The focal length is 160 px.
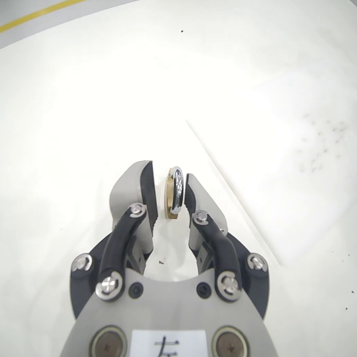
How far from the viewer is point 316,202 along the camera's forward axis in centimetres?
19.7

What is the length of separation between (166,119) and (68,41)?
7.03 inches

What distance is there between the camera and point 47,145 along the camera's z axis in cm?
16.8

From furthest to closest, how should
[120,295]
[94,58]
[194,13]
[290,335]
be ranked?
[194,13] → [94,58] → [290,335] → [120,295]

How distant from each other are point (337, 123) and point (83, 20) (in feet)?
1.333

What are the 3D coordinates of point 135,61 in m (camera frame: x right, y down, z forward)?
(-0.056, -0.156, 0.208)

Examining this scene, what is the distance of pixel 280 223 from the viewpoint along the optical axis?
18.4 centimetres

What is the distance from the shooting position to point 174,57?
0.218 meters

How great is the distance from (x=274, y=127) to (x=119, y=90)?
20.5cm

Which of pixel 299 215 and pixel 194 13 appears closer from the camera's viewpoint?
pixel 299 215

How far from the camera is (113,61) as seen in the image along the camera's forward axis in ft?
0.667

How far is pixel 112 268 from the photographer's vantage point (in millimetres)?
63

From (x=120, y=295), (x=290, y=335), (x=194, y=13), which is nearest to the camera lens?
(x=120, y=295)

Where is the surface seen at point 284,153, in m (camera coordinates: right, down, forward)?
(0.135, -0.032, 0.205)

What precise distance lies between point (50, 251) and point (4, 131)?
14.7 cm

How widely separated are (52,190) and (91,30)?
0.229 m

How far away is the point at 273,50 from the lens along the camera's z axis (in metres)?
0.250

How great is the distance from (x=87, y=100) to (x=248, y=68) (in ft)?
0.740

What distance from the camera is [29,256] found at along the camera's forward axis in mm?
143

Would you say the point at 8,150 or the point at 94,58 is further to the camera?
the point at 94,58

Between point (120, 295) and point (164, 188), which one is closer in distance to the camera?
point (120, 295)

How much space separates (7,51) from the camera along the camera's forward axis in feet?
0.610

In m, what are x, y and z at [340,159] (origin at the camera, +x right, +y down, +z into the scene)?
(0.225, -0.026, 0.217)
